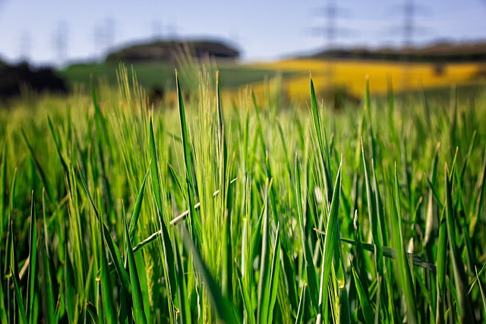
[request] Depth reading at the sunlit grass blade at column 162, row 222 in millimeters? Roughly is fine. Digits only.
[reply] 653
